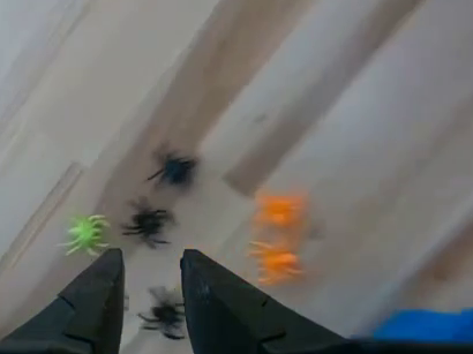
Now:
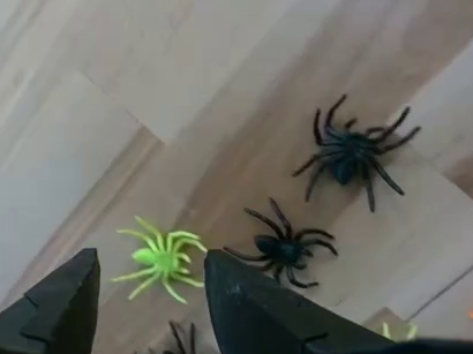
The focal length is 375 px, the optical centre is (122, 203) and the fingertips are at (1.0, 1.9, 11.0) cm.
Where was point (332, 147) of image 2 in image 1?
[166, 165]
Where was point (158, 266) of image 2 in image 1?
[82, 236]
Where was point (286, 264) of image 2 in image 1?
[150, 232]
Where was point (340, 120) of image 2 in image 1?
[169, 152]
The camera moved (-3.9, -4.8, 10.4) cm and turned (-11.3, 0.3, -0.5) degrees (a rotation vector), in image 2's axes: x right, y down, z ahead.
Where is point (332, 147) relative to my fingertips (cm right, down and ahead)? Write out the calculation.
Match in image 1: (166, 165)
Lens distortion: small
With the camera's turn undone = (166, 165) rotated by (11.3, -0.3, 0.5) degrees = (166, 88)
Disparity in x = 166 − 332 = -166 px
Pixels from centre = 166 − 122 = 44 px
Depth = (focal length × move right − pixels from centre × move ahead) / disparity = (375 × (-3.9) − 44 × 10.4) / (-166) = (-1462.5 − 457.6) / (-166) = -1920.1 / (-166) = 11.6 cm
Right of the camera = (x − centre x) × depth / focal length = (332 − 122) × 11.6 / 375 = 6.5 cm
Down from the camera = (y − centre y) × depth / focal length = (147 − 203) × 11.6 / 375 = -1.7 cm
Offset = (right, down, depth) − fingertips = (6.5, -1.7, 11.6) − (1.0, 1.9, 11.0) = (5.5, -3.6, 0.6) cm
Is that point where the fingertips would close? no
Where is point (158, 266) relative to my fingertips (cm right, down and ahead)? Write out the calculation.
Match in image 1: (82, 236)
Lens distortion: small
With the camera's turn undone = (82, 236) rotated by (11.3, -0.3, 0.5) degrees = (80, 161)
Disparity in y = 161 − 266 = -105 px
Pixels from centre = 161 − 203 = -42 px
Depth = (focal length × move down − pixels from centre × move ahead) / disparity = (375 × (-4.8) − (-42) × 10.4) / (-105) = (-1800 − (-436.8)) / (-105) = -1363.2 / (-105) = 13.0 cm
Right of the camera = (x − centre x) × depth / focal length = (158 − 122) × 13.0 / 375 = 1.2 cm
Down from the camera = (y − centre y) × depth / focal length = (266 − 203) × 13.0 / 375 = 2.2 cm
Offset = (right, down, depth) − fingertips = (1.2, 2.2, 13.0) − (1.0, 1.9, 11.0) = (0.2, 0.3, 2.0) cm
Is that point where the fingertips would close? no
